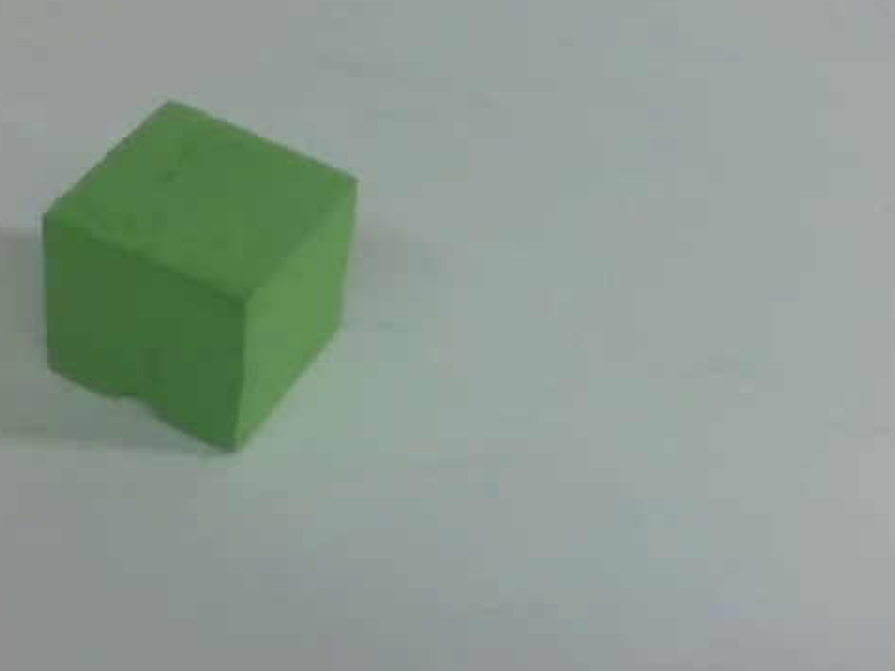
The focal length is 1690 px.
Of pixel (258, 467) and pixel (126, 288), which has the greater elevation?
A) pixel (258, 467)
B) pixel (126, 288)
B) pixel (126, 288)

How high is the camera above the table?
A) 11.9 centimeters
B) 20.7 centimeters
B) 20.7 centimeters

